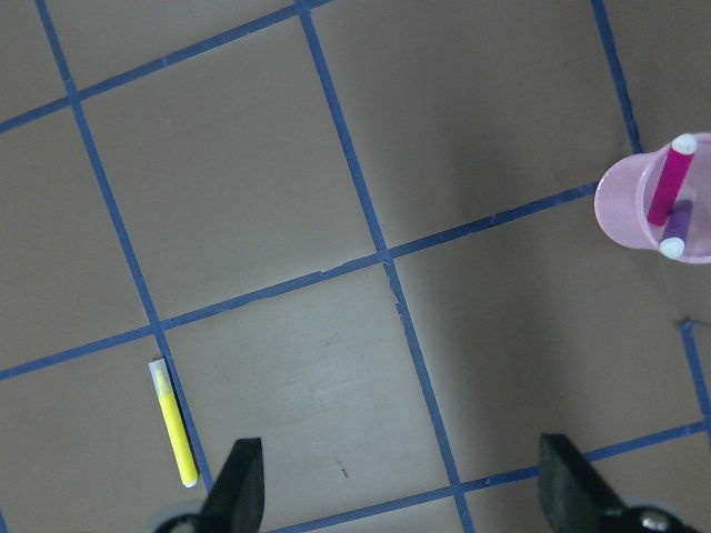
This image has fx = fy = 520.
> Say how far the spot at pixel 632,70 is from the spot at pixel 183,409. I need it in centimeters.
52.5cm
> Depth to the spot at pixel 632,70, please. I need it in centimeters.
44.6cm
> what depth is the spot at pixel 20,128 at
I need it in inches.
19.9in
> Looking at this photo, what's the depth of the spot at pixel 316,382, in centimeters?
50.4cm
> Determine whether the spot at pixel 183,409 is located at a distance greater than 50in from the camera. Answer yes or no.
No
